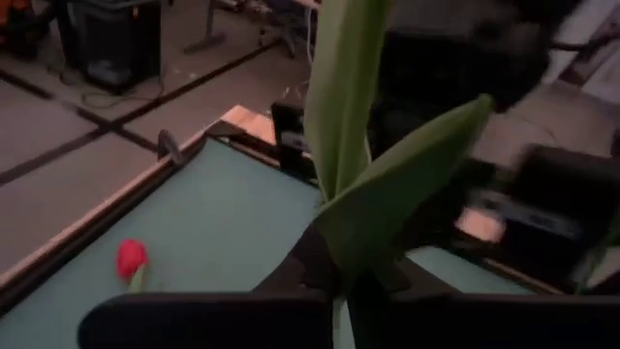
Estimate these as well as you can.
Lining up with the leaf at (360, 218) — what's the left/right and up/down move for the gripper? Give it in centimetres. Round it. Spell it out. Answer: Right: zero centimetres, then up: two centimetres
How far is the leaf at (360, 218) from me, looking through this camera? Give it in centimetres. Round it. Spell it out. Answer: Eight centimetres
